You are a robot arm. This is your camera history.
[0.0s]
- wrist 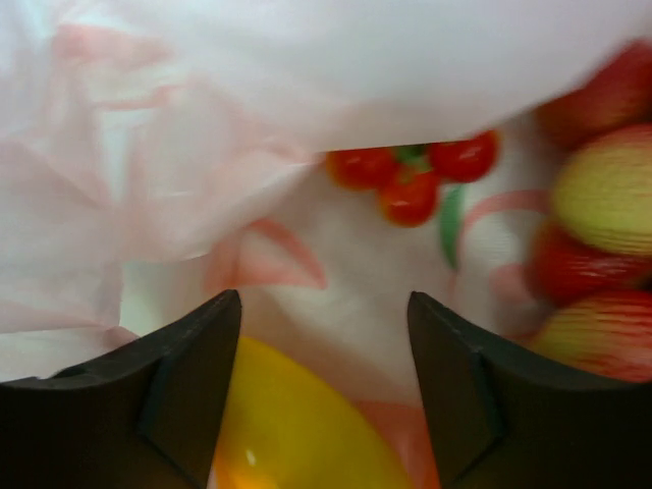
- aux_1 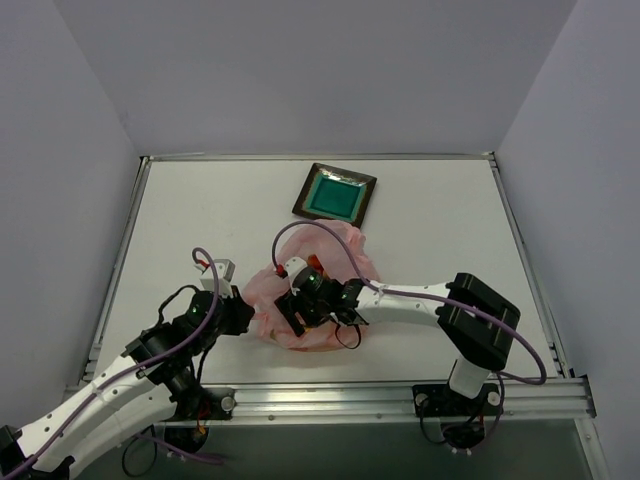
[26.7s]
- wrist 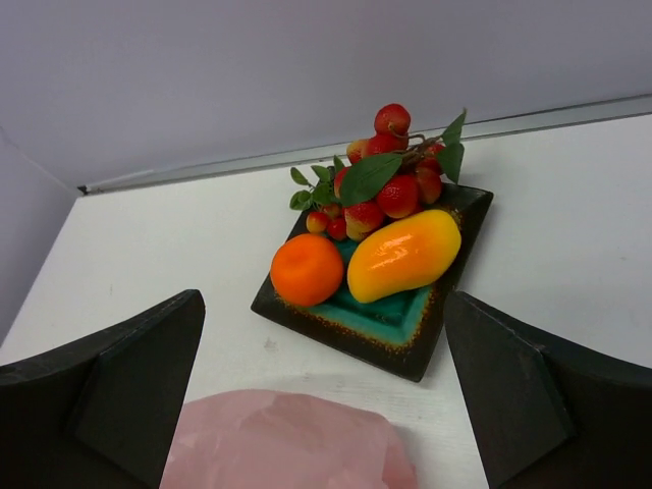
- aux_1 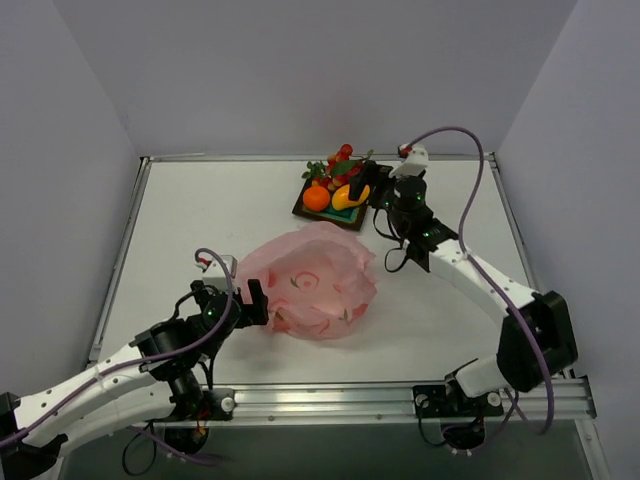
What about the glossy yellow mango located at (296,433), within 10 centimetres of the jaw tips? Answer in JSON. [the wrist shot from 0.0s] {"estimate": true}
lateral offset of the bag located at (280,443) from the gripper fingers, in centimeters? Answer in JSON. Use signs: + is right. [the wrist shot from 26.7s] {"right_cm": -2.7}
